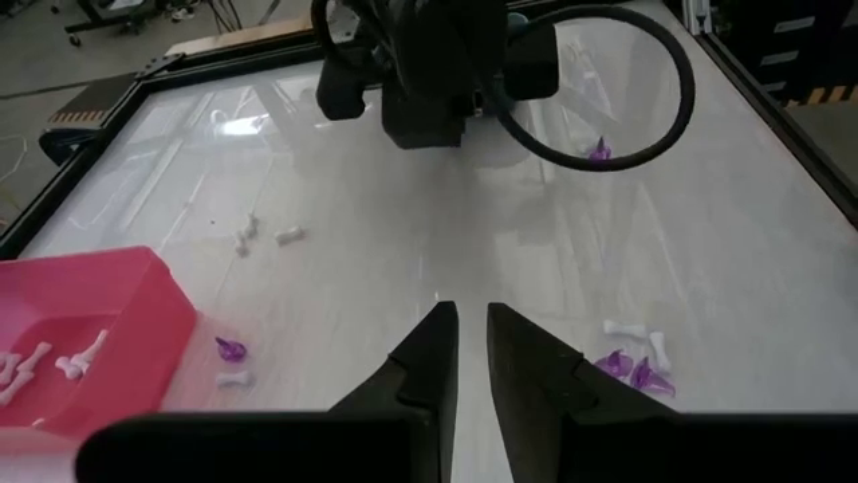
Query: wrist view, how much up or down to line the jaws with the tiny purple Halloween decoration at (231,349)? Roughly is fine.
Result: Down: 12 centimetres
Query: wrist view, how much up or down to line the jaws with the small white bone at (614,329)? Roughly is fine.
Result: Down: 9 centimetres
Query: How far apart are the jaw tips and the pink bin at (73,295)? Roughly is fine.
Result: 38 centimetres
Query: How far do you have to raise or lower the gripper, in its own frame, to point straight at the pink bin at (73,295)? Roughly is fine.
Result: Down: 10 centimetres
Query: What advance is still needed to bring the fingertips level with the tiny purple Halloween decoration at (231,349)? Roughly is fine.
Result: 17 centimetres
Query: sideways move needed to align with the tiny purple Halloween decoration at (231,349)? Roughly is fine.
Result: Left: 15 centimetres
